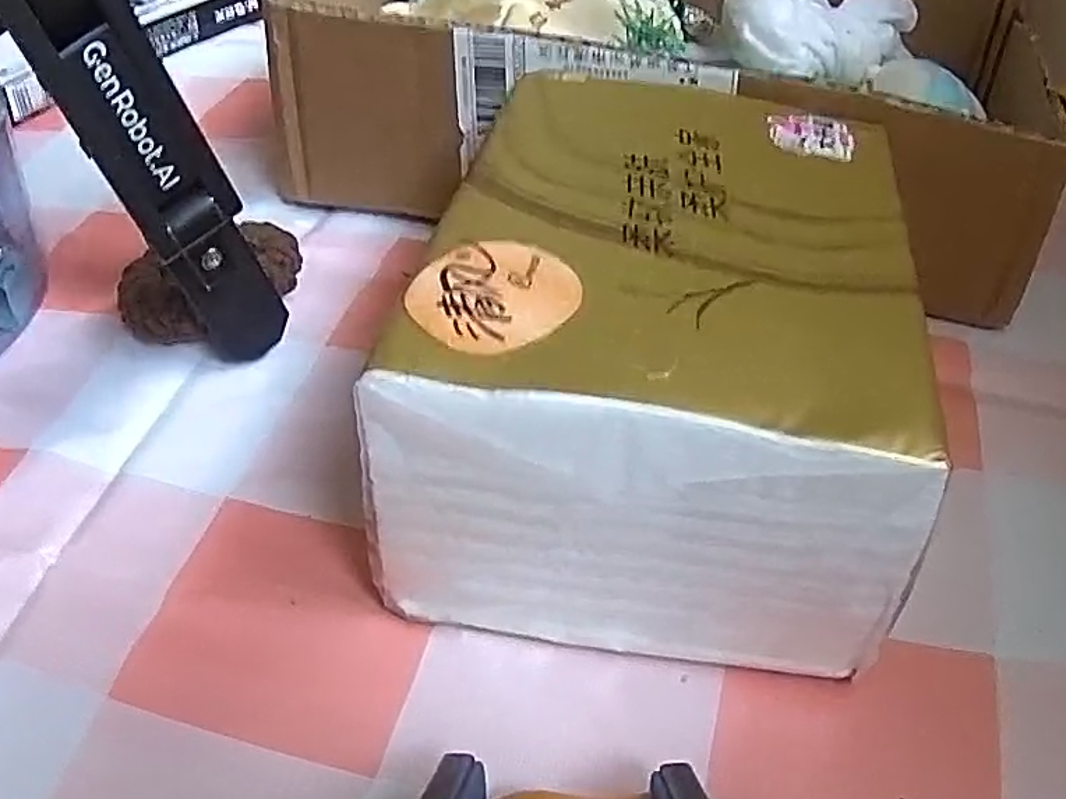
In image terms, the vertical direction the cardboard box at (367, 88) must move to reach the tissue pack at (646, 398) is down.
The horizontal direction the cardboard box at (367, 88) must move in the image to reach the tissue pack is right.
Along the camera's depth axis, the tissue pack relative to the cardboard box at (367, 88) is closer.
